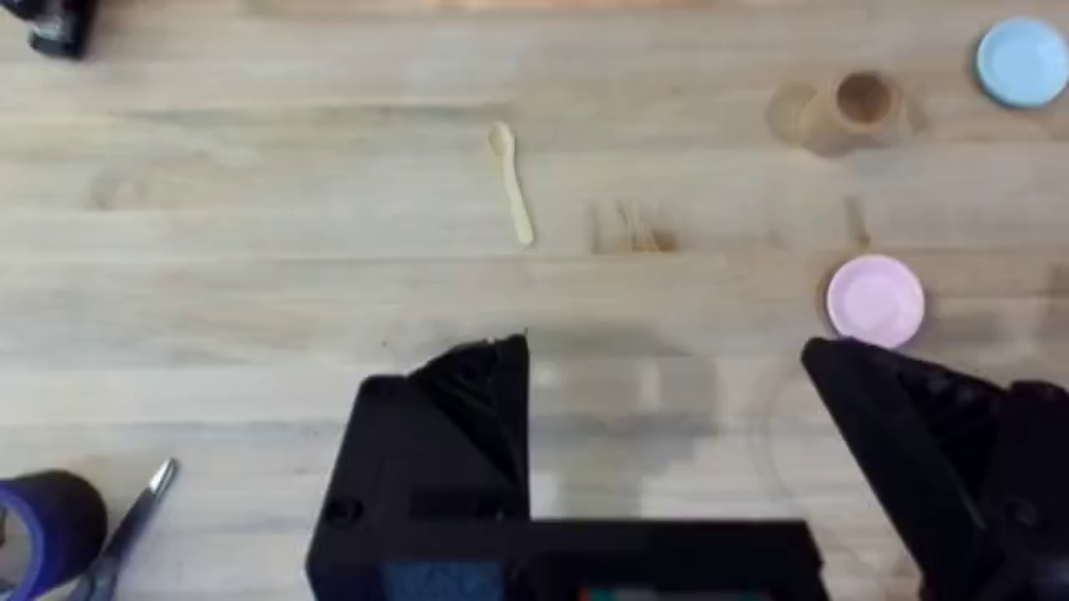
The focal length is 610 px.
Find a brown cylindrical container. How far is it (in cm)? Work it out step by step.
Pixel: (852, 114)
Edges: (838, 78), (857, 147)
Size in the image = sqrt((857 - 838)**2 + (147 - 78)**2) = 72 px
True size ~ 5.7 cm
Distance = focal length * true size / size in the image = 610 * 5.7 / 72 = 48.3 cm
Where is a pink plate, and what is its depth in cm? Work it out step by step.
Pixel: (874, 289)
Edges: (828, 286), (925, 312)
Size in the image = sqrt((925 - 828)**2 + (312 - 286)**2) = 100 px
True size ~ 8.1 cm
Distance = focal length * true size / size in the image = 610 * 8.1 / 100 = 49.4 cm
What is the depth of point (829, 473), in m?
0.501
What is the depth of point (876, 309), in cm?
50.5
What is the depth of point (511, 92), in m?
0.537
